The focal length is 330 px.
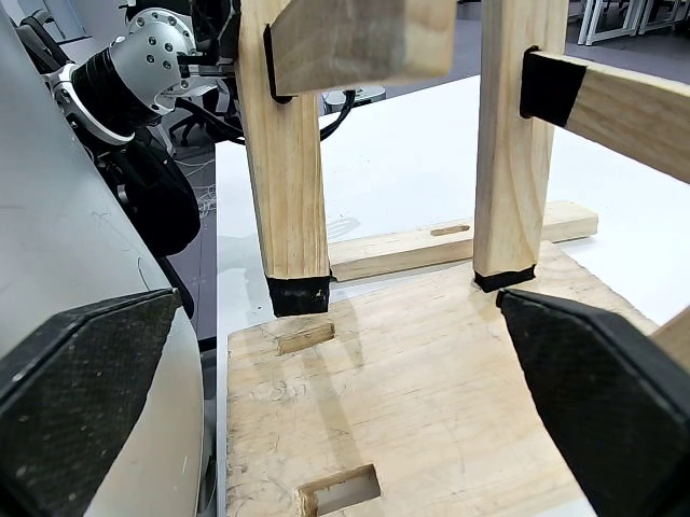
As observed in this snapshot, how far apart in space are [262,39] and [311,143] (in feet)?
0.169

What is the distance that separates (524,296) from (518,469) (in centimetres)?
9.2

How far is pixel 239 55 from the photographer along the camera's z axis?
16.1 cm

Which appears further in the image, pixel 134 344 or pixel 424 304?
pixel 424 304

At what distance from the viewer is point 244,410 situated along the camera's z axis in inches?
7.00

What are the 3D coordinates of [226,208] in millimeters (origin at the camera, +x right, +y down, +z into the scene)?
(-150, -95, 434)

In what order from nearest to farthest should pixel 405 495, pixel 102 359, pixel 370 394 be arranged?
pixel 102 359
pixel 405 495
pixel 370 394

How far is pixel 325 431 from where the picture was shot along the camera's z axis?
161 millimetres

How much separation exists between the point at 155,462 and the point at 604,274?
29.2cm

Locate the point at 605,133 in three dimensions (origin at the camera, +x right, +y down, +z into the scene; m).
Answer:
(0.103, -0.057, 0.127)

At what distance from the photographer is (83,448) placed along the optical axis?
0.062m

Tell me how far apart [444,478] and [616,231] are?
25.6 centimetres

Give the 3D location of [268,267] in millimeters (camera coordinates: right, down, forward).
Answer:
(-41, -7, 186)

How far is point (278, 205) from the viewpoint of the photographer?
180 mm

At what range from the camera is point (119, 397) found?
0.073m

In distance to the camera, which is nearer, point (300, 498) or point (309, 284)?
point (300, 498)

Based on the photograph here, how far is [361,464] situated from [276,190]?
0.142 m

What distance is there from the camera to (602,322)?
63 millimetres

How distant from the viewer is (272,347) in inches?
8.16

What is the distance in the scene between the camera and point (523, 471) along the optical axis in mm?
134

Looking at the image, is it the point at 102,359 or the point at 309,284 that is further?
the point at 309,284

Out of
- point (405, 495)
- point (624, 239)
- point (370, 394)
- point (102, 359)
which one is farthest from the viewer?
point (624, 239)

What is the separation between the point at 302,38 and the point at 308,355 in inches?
6.06
